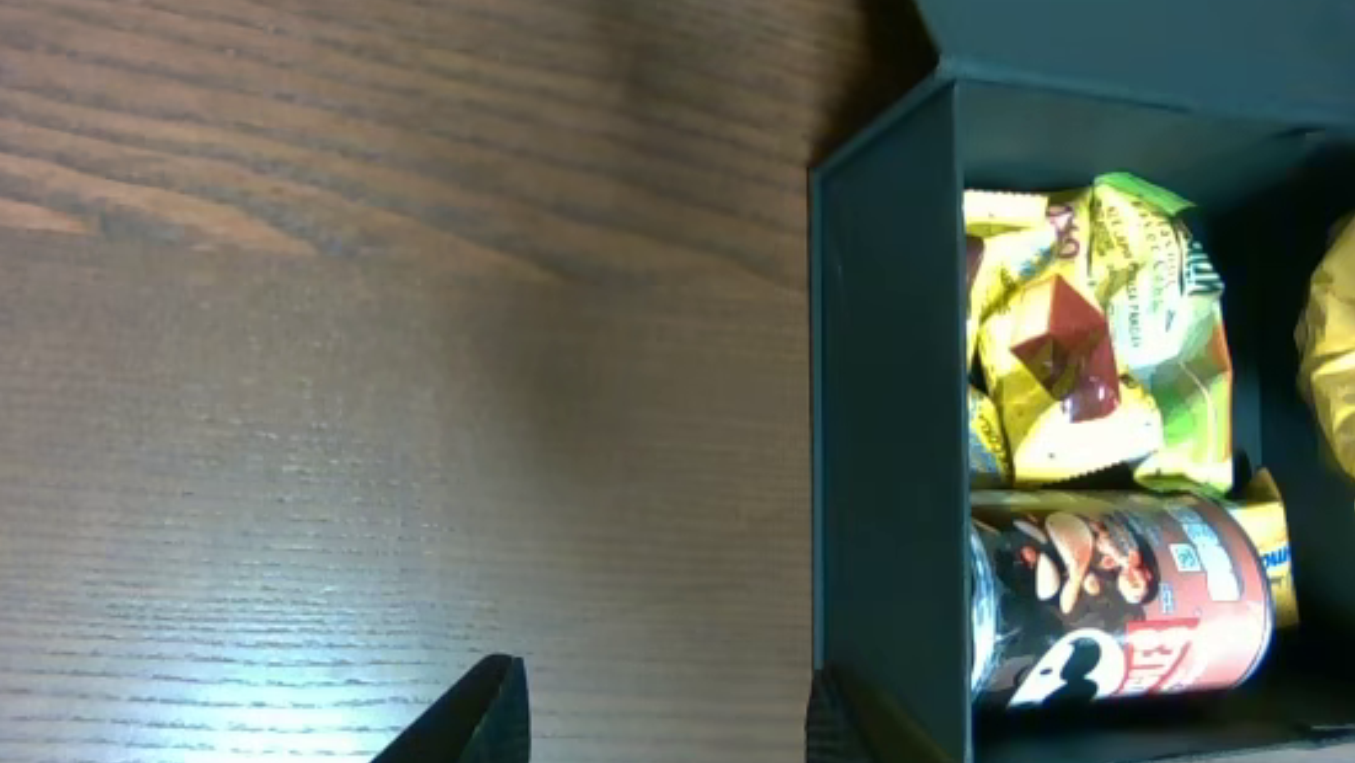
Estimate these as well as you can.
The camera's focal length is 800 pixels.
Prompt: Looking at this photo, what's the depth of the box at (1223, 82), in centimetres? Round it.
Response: 23 cm

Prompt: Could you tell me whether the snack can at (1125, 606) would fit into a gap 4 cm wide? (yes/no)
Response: No

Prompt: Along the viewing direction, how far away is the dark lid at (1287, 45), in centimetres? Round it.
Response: 25 cm

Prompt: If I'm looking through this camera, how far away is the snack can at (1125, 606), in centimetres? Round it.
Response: 22 cm

